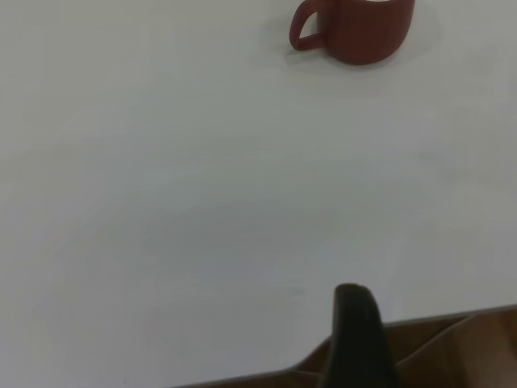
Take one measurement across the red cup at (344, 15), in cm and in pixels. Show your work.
Actual size ≈ 11.0 cm
Edge pixels: (294, 15), (411, 15)
Size in the image = 411 - 294 = 117 px
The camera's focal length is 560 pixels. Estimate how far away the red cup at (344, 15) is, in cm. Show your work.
Depth = focal length × actual size / size in the image = 560 × 11.0 / 117 = 52.6 cm
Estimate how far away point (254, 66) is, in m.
0.575
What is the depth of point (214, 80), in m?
0.567
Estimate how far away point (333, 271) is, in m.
0.479
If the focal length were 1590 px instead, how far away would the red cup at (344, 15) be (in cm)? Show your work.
Depth = focal length × actual size / size in the image = 1590 × 11.0 / 117 = 149.5 cm
